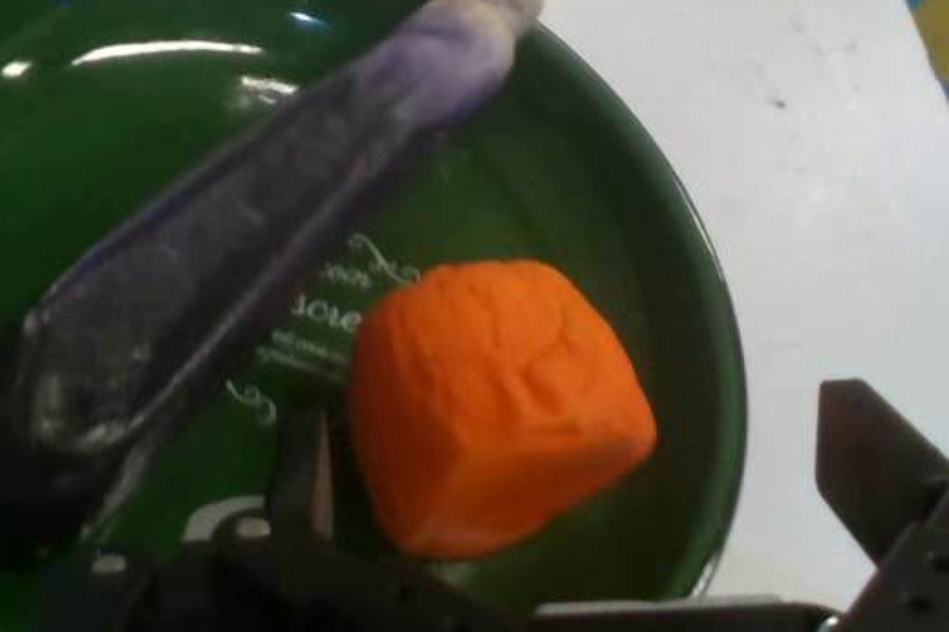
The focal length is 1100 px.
The orange block is approximately 2.5 inches in width.
The camera is separated from the orange block by 8.7 inches.
